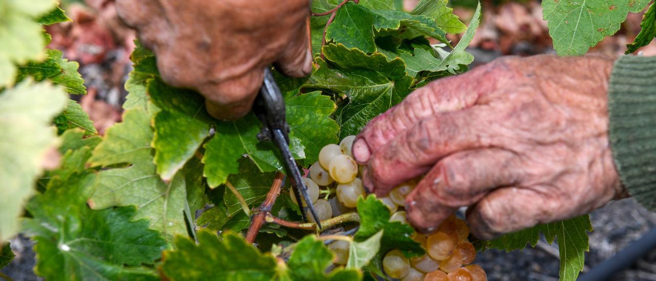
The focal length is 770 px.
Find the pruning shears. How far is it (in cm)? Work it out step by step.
Pixel: (281, 136)
Opposite edges: (265, 69), (319, 227)
Span in pixels = sqrt((319 - 265)^2 + (227 - 69)^2) = 167 px
Real span ≈ 10.3 cm
Depth = focal length * real span / span in pixels = 770 * 10.3 / 167 = 47.5 cm
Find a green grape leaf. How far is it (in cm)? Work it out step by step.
Pixel: (138, 177)
Opposite edges: (109, 128), (172, 236)
Span in pixels = sqrt((172 - 109)^2 + (236 - 128)^2) = 125 px
Real span ≈ 7.8 cm
Depth = focal length * real span / span in pixels = 770 * 7.8 / 125 = 48.0 cm
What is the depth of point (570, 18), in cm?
60.2
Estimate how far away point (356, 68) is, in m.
0.558
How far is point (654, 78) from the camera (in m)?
0.490
